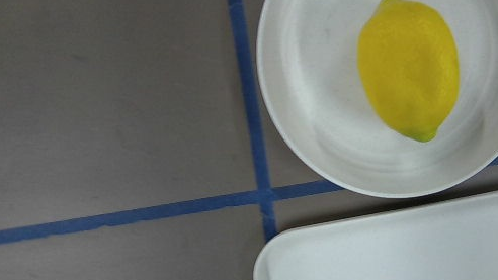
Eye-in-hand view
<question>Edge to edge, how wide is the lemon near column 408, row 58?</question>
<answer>6.9 cm</answer>
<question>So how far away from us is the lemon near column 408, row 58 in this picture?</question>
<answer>27.9 cm</answer>
